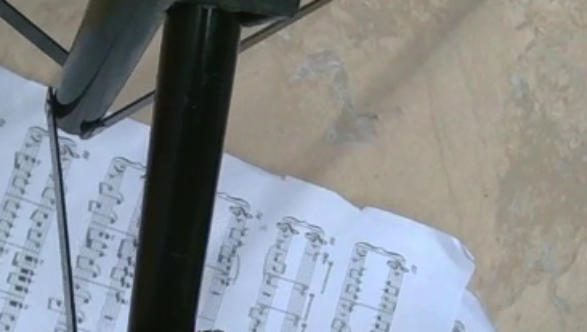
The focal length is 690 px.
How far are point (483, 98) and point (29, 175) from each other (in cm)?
25.6

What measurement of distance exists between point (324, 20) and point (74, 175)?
16.2 centimetres

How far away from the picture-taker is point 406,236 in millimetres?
360

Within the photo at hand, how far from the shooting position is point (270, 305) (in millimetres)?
332

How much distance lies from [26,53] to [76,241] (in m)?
0.093

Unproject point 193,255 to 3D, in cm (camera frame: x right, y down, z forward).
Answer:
(-1.8, 1.6, 11.8)

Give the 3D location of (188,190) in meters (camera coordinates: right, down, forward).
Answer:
(-0.018, 0.004, 0.114)

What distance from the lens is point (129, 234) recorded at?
0.313 meters

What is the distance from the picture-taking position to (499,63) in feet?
1.391

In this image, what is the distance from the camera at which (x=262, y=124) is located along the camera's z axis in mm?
357

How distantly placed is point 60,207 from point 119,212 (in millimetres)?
27

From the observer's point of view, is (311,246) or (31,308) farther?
(311,246)

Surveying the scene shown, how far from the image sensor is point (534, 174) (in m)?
0.416

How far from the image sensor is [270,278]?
33.5cm

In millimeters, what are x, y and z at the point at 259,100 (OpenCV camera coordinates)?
(-19, -33, 360)

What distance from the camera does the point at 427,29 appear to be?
0.410 m

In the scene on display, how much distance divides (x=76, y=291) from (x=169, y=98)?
21.5 cm

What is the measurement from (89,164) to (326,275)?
0.128m

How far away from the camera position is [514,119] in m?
0.419

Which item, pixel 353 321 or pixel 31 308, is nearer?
pixel 31 308
